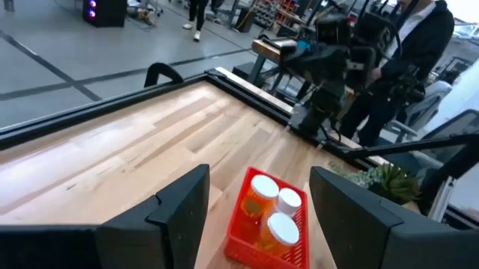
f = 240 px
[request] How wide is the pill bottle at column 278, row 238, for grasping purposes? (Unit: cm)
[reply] ~5.5 cm
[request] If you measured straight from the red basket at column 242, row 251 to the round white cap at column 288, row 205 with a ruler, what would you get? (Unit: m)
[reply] ~0.098 m
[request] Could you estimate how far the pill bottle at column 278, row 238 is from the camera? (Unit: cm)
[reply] ~30.3 cm
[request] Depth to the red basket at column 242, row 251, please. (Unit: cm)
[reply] ~30.8 cm
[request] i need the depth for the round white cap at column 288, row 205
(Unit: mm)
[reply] ~360 mm
